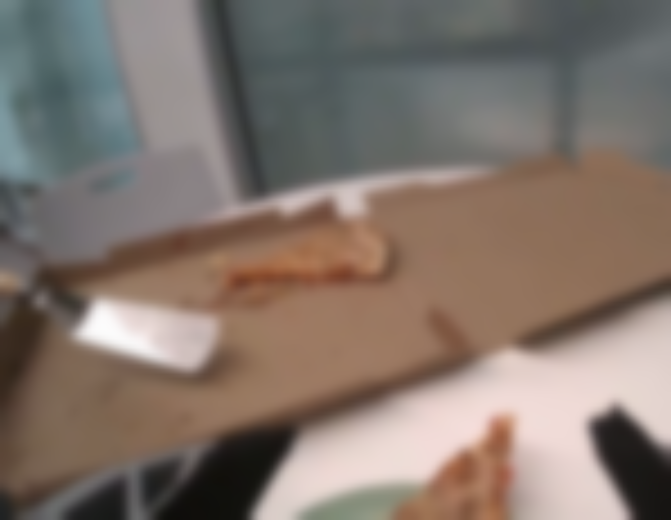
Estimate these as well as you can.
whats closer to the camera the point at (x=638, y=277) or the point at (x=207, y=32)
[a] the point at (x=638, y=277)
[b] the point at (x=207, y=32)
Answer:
a
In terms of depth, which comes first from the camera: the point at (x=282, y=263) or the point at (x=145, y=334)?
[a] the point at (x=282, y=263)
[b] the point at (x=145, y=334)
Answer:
b
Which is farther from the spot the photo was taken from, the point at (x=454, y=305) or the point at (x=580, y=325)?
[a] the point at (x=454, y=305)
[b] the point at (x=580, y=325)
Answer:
a
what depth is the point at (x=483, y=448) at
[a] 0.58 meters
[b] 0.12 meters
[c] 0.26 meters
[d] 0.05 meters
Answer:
c
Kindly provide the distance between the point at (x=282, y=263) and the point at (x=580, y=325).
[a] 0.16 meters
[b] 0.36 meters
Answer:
b
